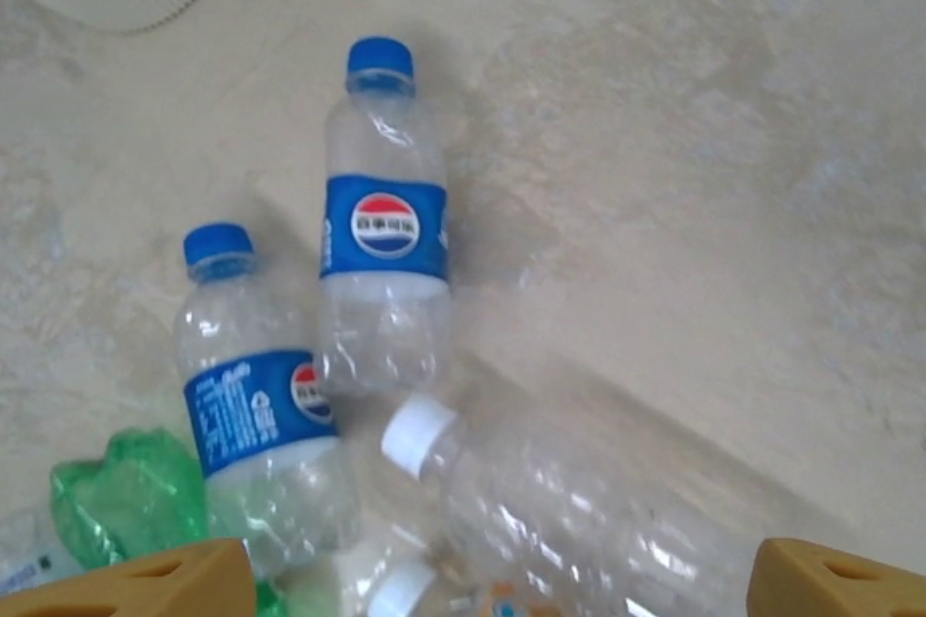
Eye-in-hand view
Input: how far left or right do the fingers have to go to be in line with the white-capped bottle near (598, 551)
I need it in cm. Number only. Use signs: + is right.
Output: 3.4
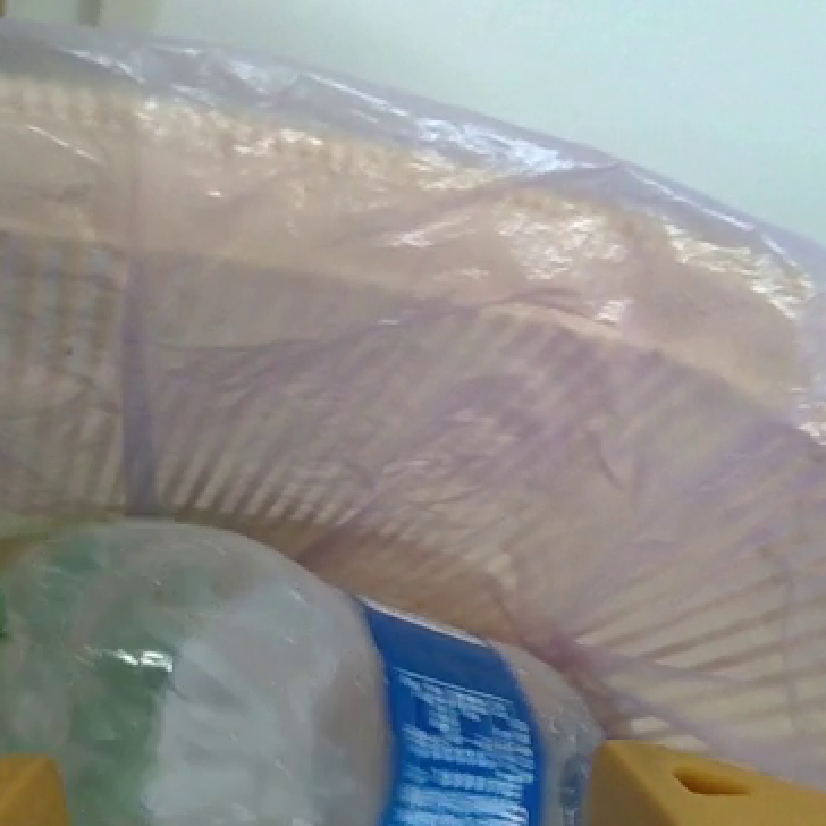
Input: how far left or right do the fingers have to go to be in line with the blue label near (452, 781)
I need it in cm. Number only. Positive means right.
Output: 2.1
